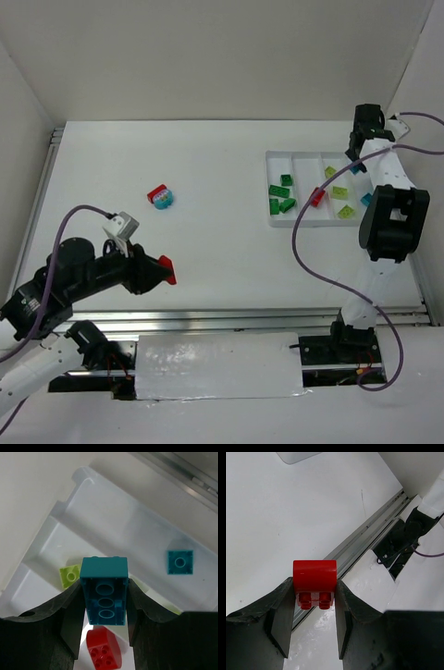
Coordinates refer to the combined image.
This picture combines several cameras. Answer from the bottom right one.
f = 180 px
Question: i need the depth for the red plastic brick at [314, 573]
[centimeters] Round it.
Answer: Close to 13 cm.

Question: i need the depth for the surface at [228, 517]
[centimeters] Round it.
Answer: Close to 35 cm.

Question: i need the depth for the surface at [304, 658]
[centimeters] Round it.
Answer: Close to 35 cm.

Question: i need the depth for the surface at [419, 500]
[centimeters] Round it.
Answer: Close to 73 cm.

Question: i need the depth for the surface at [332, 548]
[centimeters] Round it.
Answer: Close to 46 cm.

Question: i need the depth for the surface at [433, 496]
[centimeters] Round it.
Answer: Close to 42 cm.

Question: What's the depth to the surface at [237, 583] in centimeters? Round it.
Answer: Approximately 33 cm.

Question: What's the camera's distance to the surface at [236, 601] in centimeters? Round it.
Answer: Looks like 32 cm.

